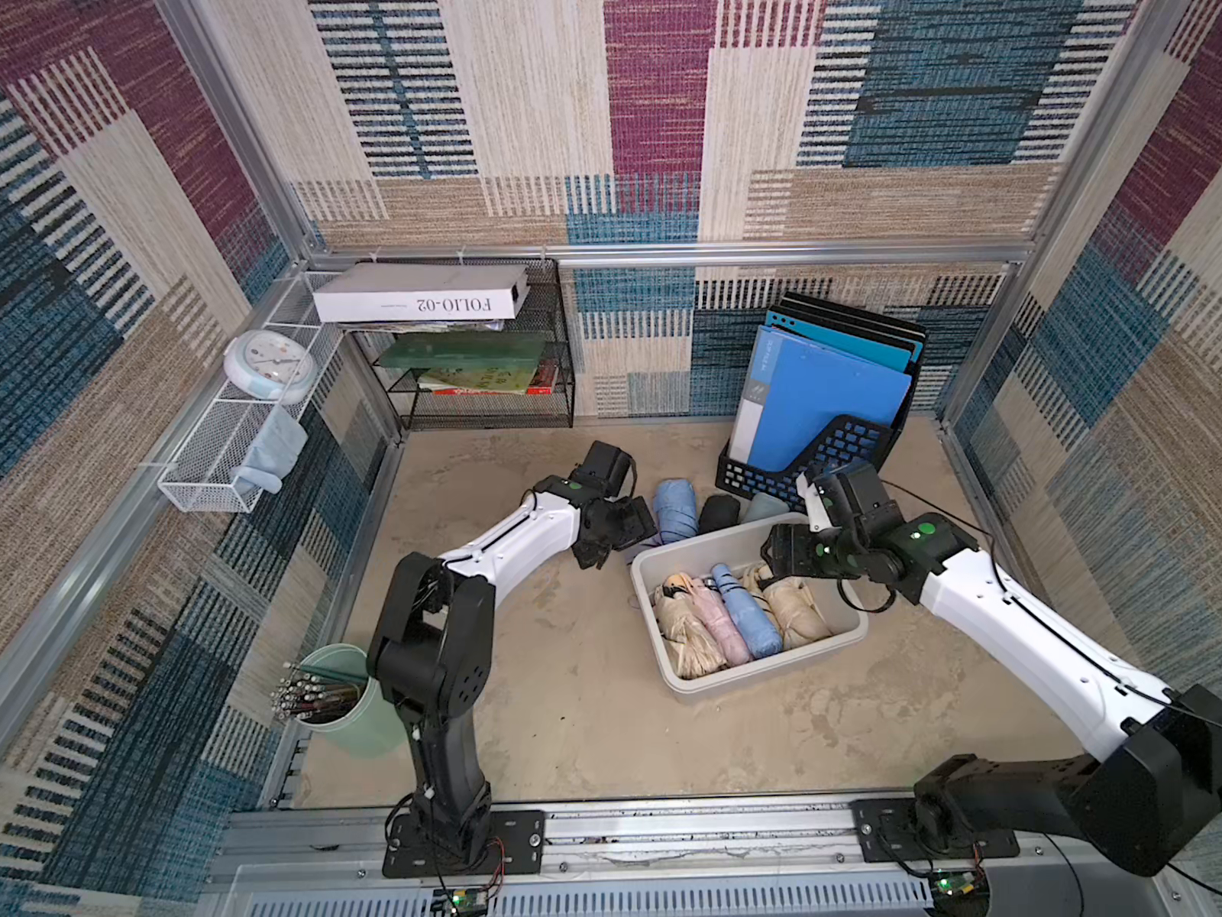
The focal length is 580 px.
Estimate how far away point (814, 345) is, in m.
0.91
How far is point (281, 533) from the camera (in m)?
0.89
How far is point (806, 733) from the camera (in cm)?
83.8
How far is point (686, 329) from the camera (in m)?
1.11
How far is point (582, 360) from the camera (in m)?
1.15
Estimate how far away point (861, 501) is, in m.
0.61
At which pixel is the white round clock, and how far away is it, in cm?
(279, 366), 77.0 cm
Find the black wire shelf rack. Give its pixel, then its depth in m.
(514, 373), 1.038 m
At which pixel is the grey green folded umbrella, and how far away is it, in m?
(761, 505), 1.051 m
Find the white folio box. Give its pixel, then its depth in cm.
(360, 290), 81.1 cm
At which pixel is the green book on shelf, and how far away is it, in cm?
(405, 350), 99.4 cm
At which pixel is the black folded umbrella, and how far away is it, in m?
(719, 510), 1.063 m
